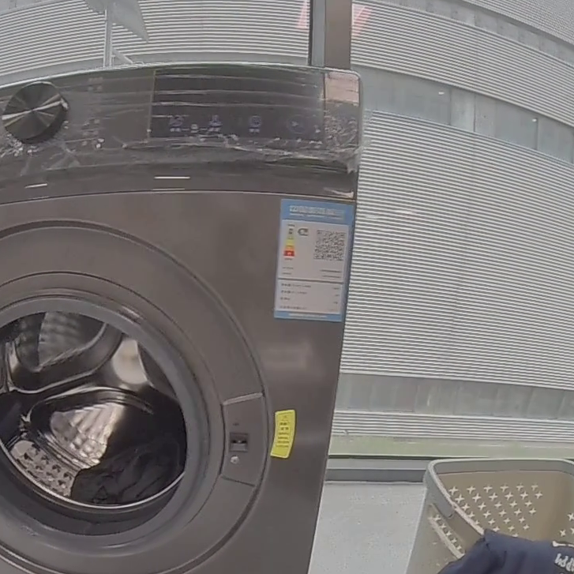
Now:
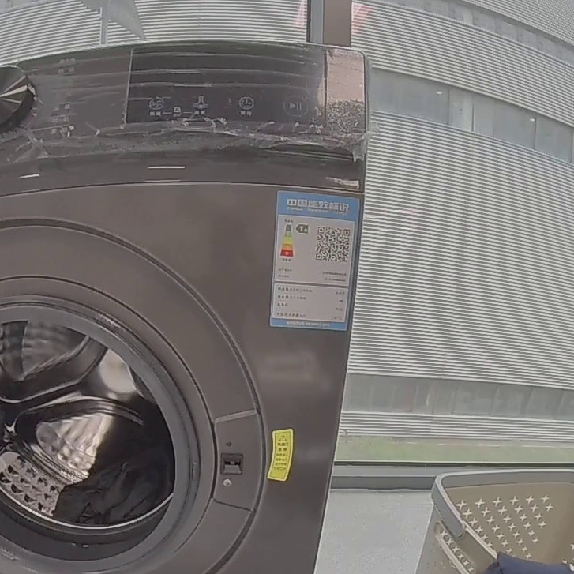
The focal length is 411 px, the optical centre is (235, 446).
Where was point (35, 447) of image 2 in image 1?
[48, 436]
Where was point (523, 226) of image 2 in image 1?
[518, 228]
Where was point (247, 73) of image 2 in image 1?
[255, 95]
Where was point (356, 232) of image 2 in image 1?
[350, 235]
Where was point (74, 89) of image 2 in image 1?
[103, 106]
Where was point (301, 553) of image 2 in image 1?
[301, 526]
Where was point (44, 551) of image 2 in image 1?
[62, 527]
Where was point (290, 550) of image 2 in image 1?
[292, 524]
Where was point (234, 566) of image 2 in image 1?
[240, 539]
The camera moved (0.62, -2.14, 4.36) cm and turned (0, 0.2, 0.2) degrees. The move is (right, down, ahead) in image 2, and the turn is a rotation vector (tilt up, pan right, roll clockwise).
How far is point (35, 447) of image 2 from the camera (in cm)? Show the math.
Same point in image 1: (48, 436)
Lens distortion: too large to triangulate
Depth ≈ 72.3 cm
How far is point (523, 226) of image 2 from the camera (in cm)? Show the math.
Same point in image 1: (518, 228)
Lens distortion: too large to triangulate
Depth ≈ 96.6 cm
